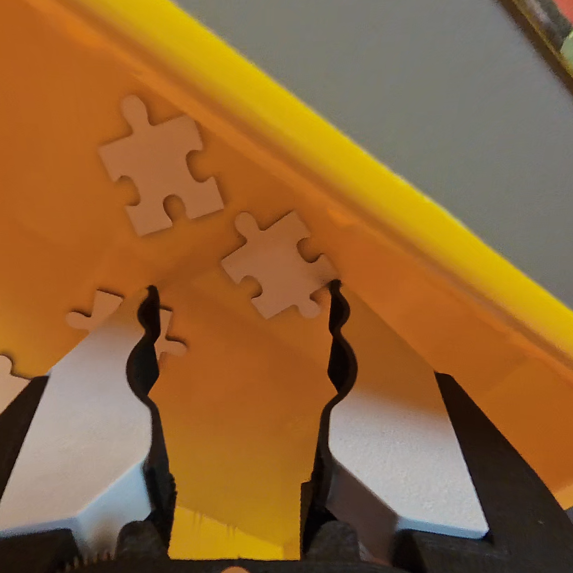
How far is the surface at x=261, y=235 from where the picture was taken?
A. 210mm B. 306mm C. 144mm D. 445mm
C.
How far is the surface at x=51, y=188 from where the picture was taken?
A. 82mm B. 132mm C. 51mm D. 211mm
B.
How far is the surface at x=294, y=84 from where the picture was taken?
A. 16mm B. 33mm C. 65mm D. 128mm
D.
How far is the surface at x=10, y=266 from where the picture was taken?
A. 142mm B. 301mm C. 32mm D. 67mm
A.
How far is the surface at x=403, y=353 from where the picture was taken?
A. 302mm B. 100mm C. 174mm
B.
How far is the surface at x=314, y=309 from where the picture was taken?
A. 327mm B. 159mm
B.
